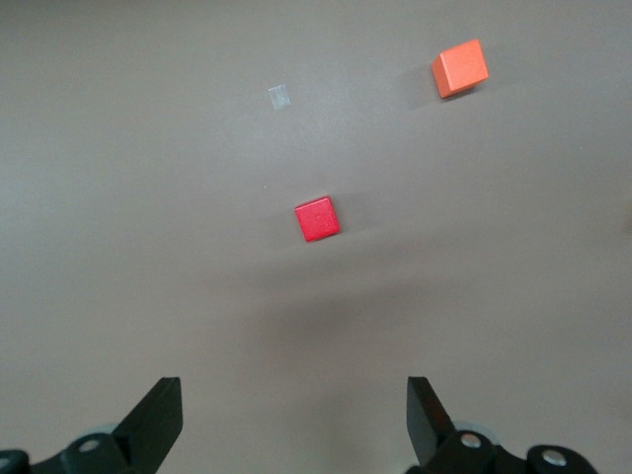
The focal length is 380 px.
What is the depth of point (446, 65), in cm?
48.0
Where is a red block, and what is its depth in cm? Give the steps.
Pixel: (317, 217)
Endpoints: (311, 201), (323, 237)
Size in the image = √((323 - 311)² + (237 - 201)²) = 38 px
Actual size ≈ 5.1 cm
Depth = focal length · actual size / size in the image = 380 · 5.1 / 38 = 51.0 cm
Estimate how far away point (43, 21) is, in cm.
52.8
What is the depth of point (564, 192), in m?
0.54
